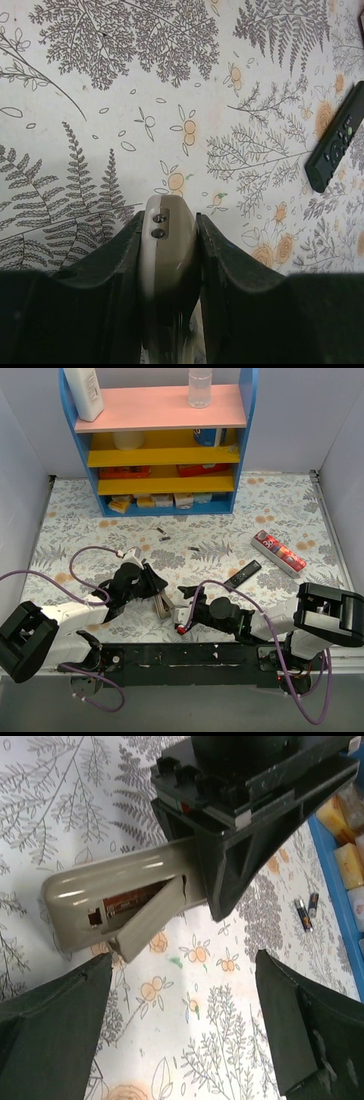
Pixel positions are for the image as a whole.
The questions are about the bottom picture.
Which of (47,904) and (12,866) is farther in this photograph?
(12,866)

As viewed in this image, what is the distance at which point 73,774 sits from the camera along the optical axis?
218mm

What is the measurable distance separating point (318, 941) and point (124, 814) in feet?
0.965

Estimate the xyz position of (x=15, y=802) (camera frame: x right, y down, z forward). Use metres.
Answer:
(-0.103, -0.072, 0.185)

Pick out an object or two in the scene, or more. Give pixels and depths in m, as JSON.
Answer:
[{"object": "remote", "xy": [106, 899], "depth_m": 0.158}]

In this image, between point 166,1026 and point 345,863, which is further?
point 345,863

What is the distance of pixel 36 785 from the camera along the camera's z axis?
197 mm

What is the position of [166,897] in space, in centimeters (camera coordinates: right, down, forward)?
(-0.9, -1.2, 17.5)

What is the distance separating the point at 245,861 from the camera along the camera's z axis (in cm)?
17.4

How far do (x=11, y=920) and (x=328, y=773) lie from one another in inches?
7.45

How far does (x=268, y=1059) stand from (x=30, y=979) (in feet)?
0.702

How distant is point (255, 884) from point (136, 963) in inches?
7.06

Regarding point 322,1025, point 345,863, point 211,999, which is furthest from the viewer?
point 345,863

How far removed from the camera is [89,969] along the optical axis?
11.8 centimetres

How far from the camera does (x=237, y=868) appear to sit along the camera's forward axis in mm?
182

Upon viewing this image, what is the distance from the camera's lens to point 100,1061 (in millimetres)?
174

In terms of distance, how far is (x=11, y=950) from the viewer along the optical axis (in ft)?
0.527

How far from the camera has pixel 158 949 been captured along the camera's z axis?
8.76 inches
